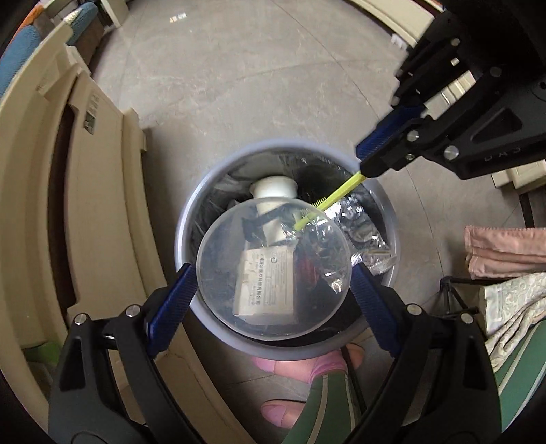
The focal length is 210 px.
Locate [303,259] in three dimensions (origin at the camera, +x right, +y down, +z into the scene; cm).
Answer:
(1.7, 2.6, 11.7)

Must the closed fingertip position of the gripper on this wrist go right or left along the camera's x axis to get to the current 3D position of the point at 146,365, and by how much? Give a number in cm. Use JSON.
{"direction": "left", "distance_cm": 4.0}

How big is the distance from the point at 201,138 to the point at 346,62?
1.769ft

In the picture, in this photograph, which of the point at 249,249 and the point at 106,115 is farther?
the point at 106,115

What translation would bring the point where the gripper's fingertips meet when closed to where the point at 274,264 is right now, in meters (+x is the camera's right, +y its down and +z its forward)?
(0.001, -0.006, -0.014)

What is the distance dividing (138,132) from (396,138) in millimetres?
559

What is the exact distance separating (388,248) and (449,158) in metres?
0.155

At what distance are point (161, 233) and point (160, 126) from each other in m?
0.303

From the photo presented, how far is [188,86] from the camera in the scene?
523mm

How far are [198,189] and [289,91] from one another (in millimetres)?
445

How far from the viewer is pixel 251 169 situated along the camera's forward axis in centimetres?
25.0

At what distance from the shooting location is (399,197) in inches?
17.88

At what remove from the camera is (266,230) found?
0.127 m

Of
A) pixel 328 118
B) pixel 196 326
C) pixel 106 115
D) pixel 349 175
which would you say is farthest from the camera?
pixel 328 118

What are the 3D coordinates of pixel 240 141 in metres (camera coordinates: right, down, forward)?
(-0.080, -0.173, 0.481)

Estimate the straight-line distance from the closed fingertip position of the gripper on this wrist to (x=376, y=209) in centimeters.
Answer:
15.1

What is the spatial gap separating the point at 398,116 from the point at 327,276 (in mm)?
108

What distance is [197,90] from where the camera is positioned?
51.8 cm

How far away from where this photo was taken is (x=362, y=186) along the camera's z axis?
0.225 meters

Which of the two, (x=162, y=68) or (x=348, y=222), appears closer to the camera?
(x=348, y=222)

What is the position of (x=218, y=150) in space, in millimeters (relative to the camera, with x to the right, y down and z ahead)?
(-133, -152, 477)

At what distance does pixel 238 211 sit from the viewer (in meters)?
0.133

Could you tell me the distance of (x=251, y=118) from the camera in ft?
1.618

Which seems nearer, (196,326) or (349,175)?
(349,175)

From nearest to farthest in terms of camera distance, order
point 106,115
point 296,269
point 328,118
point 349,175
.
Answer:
point 296,269
point 349,175
point 106,115
point 328,118

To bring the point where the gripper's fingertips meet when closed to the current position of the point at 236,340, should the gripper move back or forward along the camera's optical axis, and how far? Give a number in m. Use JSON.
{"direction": "forward", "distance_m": 0.066}

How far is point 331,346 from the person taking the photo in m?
0.195
